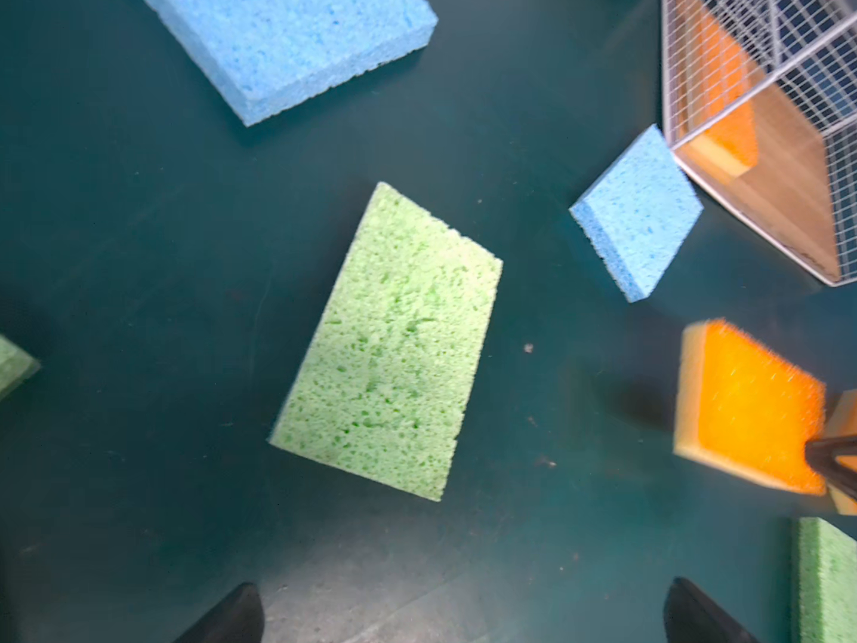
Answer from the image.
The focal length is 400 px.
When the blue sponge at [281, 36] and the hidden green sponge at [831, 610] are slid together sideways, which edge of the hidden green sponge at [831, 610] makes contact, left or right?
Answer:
left
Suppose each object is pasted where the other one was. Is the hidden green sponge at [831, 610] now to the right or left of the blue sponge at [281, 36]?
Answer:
left
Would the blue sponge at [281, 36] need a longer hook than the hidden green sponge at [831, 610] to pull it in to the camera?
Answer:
no
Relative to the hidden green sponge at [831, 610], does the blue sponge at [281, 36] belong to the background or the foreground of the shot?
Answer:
the foreground
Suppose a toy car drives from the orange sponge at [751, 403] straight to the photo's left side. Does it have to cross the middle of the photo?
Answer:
yes
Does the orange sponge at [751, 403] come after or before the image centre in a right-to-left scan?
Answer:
before
